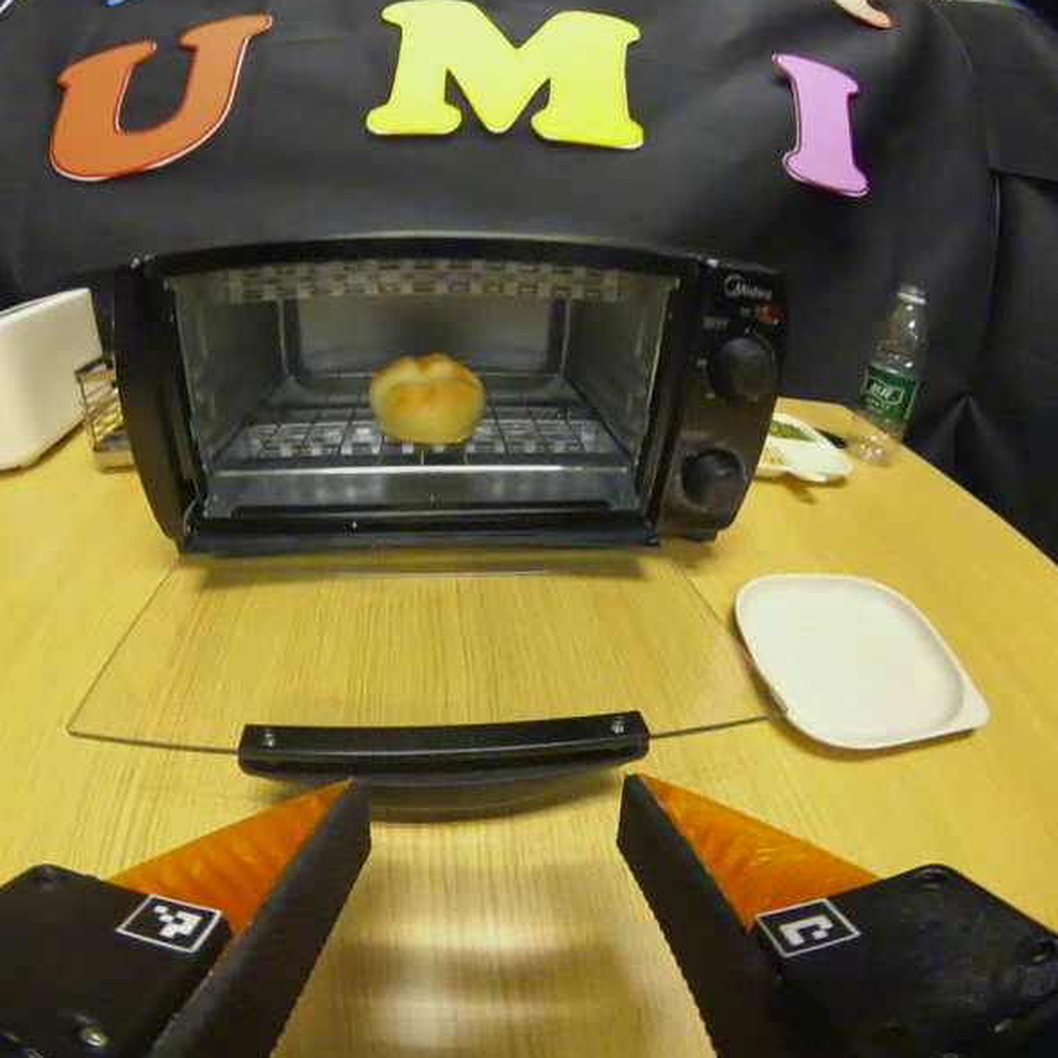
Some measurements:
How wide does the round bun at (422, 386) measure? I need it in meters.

Probably around 0.063 meters.

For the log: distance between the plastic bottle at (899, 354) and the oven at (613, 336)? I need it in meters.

0.313 meters or so.

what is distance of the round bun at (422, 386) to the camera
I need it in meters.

Around 0.298 meters.

